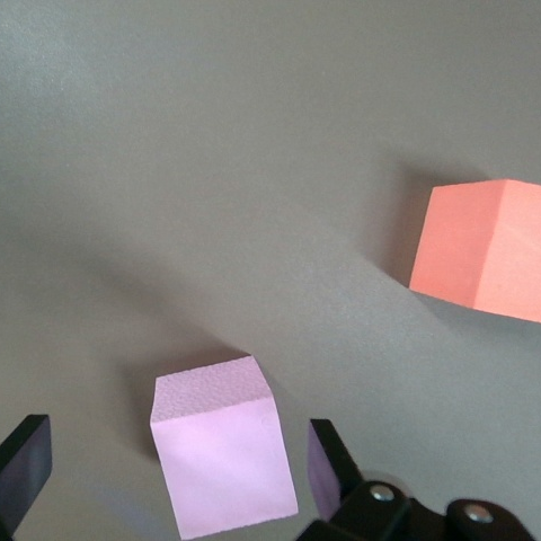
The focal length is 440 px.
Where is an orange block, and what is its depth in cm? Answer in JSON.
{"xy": [490, 254], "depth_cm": 20.1}
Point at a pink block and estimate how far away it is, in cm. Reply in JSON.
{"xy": [215, 419], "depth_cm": 20.2}
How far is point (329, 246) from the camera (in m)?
0.254
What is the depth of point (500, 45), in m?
0.244
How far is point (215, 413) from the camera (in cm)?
20.2
